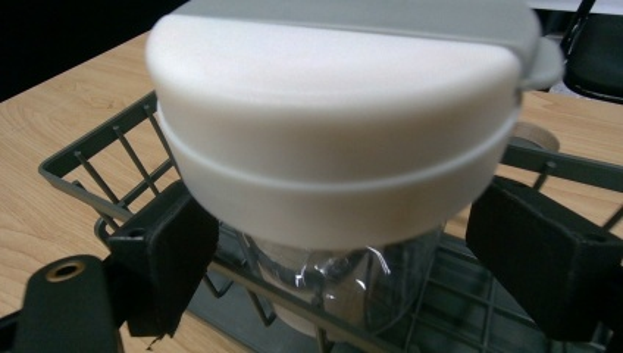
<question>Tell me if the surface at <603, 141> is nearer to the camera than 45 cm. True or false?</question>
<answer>true</answer>
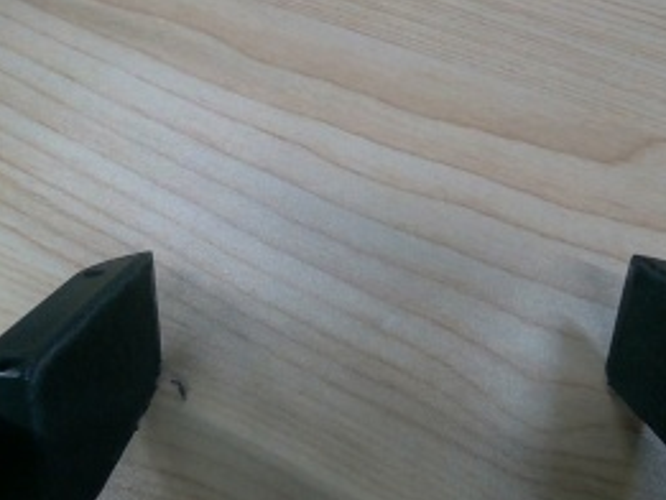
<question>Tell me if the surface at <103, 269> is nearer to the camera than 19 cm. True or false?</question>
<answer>true</answer>
